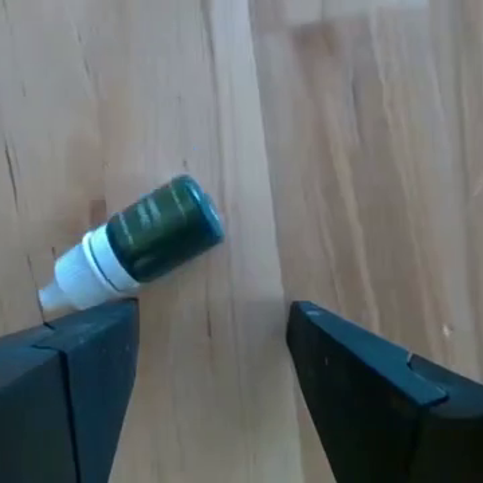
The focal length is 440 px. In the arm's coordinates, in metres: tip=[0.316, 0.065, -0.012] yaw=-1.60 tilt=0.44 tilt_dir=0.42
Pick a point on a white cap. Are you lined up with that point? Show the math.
White cap: pixel (93, 281)
Spot straight below the gripper: (225, 313)
Offset right in the image: about -0.032 m
Offset up in the image: about 0.008 m
Image right, in the arm's axes = (cos(yaw), sin(yaw)) = (cos(-1.60), sin(-1.60)) = (-0.029, -1.000)
Image up, in the arm's axes = (-sin(yaw), cos(yaw)) = (1.000, -0.029)
Move = offset right * image right + offset up * image up = -0.032 * (-0.029, -1.000) + 0.008 * (1.000, -0.029) = (0.009, 0.032) m
Goal = tip + move = (0.316, 0.065) + (0.009, 0.032) = (0.325, 0.097) m
Distance to move = sqrt(0.009^2 + 0.032^2) = 0.033 m
Lined up (within 0.02 m)? 0.033 >= 0.02, so no
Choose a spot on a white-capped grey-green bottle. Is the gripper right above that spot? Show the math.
White-capped grey-green bottle: pixel (164, 230)
Spot straight below the gripper: (225, 313)
Offset right in the image: about -0.013 m
Offset up in the image: about 0.021 m
Image right, in the arm's axes = (cos(yaw), sin(yaw)) = (cos(-1.60), sin(-1.60)) = (-0.029, -1.000)
Image up, in the arm's axes = (-sin(yaw), cos(yaw)) = (1.000, -0.029)
Move = offset right * image right + offset up * image up = -0.013 * (-0.029, -1.000) + 0.021 * (1.000, -0.029) = (0.021, 0.012) m
Goal = tip + move = (0.316, 0.065) + (0.021, 0.012) = (0.337, 0.077) m
Distance to move = sqrt(0.021^2 + 0.012^2) = 0.024 m
Lined up (within 0.02 m)? 0.024 >= 0.02, so no
